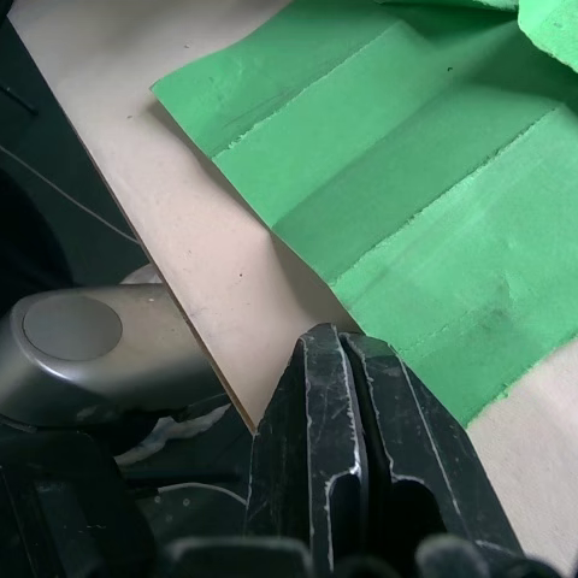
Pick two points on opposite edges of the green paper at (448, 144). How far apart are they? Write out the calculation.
Real span ≈ 7.7 cm
Edge pixels: (314, 269), (545, 55)
Span in pixels = √((545 - 314)² + (269 - 55)²) = 315 px
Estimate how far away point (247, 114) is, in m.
0.140
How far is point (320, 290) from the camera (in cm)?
11.0
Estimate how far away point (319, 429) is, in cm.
6.2
